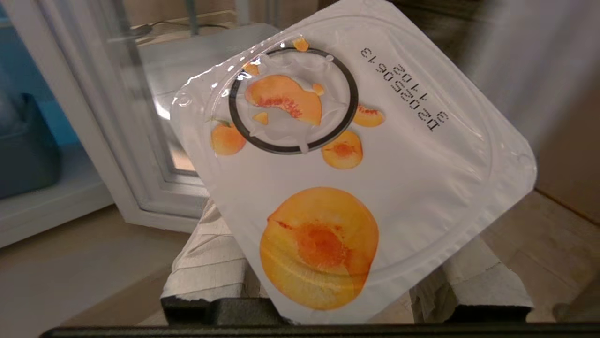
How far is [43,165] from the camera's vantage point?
324mm

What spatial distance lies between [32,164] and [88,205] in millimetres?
71

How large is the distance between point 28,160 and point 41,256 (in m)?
0.105

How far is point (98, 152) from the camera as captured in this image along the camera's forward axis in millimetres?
279

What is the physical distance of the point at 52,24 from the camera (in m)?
0.210

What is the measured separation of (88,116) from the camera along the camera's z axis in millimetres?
254

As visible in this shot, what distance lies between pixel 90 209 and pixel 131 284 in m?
0.111

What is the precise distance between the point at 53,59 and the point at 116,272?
0.217 meters

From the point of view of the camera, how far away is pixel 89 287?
31.2 centimetres

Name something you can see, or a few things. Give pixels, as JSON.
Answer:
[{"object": "cup", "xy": [347, 155]}]

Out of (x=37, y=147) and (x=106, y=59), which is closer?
(x=106, y=59)

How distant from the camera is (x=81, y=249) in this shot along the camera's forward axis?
13.42 inches

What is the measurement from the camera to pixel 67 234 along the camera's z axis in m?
0.351

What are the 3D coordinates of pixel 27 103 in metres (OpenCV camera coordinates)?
(-0.290, -0.070, 0.323)

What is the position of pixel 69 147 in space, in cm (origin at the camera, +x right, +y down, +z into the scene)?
(-28.4, -2.8, 37.4)

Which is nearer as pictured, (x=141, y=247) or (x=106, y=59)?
(x=106, y=59)

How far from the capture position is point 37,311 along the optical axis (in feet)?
0.957
